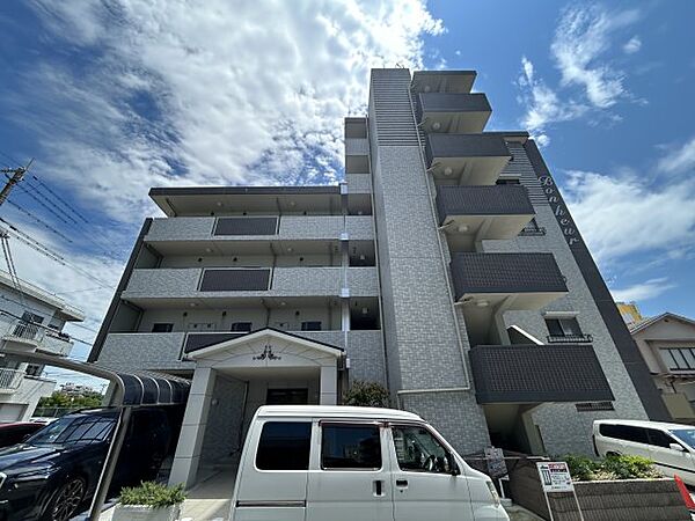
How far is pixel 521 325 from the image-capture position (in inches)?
448

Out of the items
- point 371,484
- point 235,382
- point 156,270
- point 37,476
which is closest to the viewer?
point 371,484

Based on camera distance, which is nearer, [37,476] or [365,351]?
[37,476]

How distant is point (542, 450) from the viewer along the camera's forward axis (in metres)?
7.77

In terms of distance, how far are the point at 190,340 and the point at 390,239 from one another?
9059mm

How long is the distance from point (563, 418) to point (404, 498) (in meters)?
9.29

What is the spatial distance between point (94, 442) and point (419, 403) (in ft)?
25.0

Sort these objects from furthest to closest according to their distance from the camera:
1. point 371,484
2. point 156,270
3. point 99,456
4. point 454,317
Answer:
1. point 156,270
2. point 454,317
3. point 99,456
4. point 371,484

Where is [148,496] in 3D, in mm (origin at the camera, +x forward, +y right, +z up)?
(4734, -3354, -3980)

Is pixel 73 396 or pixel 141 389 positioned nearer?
pixel 141 389

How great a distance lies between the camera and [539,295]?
28.9ft

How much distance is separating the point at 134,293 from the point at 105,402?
4.33 meters

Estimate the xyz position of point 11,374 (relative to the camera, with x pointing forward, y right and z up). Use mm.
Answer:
(16125, -19349, -6561)

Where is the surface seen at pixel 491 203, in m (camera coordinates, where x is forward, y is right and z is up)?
(9.98, 5.13, 2.04)

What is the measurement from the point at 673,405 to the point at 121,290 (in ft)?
81.4

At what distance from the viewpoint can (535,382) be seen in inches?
283

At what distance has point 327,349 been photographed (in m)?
7.73

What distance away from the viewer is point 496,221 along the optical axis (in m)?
10.2

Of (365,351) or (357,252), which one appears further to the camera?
(357,252)

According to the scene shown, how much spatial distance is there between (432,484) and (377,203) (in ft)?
38.7

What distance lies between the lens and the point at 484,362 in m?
7.50

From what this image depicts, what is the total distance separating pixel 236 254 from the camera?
49.3 ft

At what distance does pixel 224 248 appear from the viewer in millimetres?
14594
